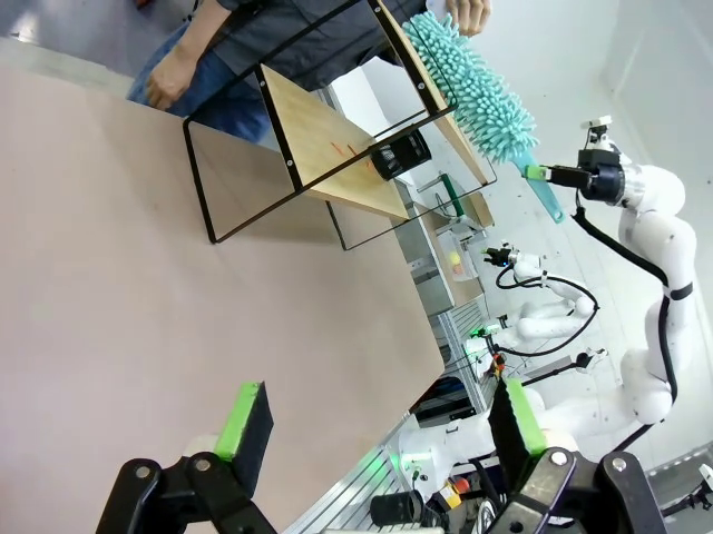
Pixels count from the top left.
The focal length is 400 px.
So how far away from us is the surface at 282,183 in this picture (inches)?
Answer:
About 29.8 in.
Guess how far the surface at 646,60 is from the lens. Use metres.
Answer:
About 2.095 m.
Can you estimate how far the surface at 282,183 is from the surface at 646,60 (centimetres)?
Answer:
About 296.4 cm.
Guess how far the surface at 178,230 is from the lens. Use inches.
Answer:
About 18.9 in.
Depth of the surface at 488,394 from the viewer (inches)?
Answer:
About 83.6 in.
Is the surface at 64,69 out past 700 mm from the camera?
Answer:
Yes.
